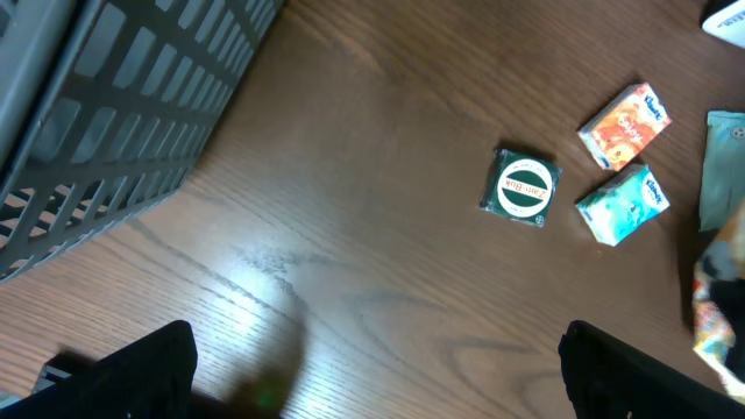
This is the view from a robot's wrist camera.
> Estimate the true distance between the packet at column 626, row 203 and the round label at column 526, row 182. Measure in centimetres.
10.3
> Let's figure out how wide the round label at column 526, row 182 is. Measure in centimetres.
5.4
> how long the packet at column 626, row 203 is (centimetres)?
7.4
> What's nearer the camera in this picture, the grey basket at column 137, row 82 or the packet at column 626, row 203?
grey basket
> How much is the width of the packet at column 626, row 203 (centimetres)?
5.1
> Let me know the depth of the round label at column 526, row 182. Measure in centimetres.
36.3
